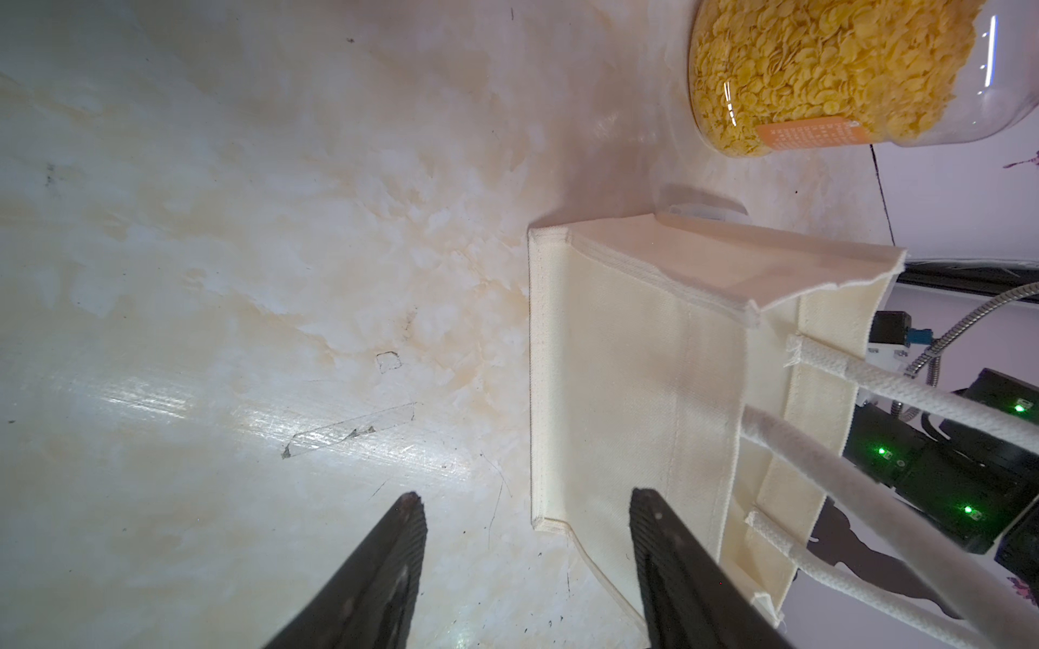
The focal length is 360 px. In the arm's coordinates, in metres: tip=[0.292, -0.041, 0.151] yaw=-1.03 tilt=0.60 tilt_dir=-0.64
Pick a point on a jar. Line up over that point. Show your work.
Jar: at (806, 73)
Going straight down, the gripper lands at: (394, 352)
Gap right in the picture: about 0.239 m
Gap up in the picture: about 0.149 m
Picture right, in the arm's axes = (cos(yaw), sin(yaw)) = (cos(-1.03), sin(-1.03)) = (0.515, -0.857)
Picture up, in the arm's axes = (-sin(yaw), cos(yaw)) = (0.857, 0.515)
Move = gap right * picture right + gap up * picture up = 0.239 * (0.515, -0.857) + 0.149 * (0.857, 0.515) = (0.251, -0.128) m
New position = tip + move = (0.292, -0.041) + (0.251, -0.128) = (0.543, -0.169) m
Length of the move = sqrt(0.251^2 + (-0.128)^2) = 0.282 m
Lined up to begin with (within 0.02 m)? 0.282 >= 0.02, so no
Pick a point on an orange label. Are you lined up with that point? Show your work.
Orange label: at (824, 131)
Going straight down, the gripper lands at: (394, 352)
Gap right in the picture: about 0.271 m
Gap up in the picture: about 0.121 m
Picture right, in the arm's axes = (cos(yaw), sin(yaw)) = (cos(-1.03), sin(-1.03)) = (0.515, -0.857)
Picture up, in the arm's axes = (-sin(yaw), cos(yaw)) = (0.857, 0.515)
Move = gap right * picture right + gap up * picture up = 0.271 * (0.515, -0.857) + 0.121 * (0.857, 0.515) = (0.243, -0.170) m
New position = tip + move = (0.292, -0.041) + (0.243, -0.170) = (0.535, -0.211) m
Length of the move = sqrt(0.243^2 + (-0.170)^2) = 0.297 m
Lined up (within 0.02 m)? 0.297 >= 0.02, so no
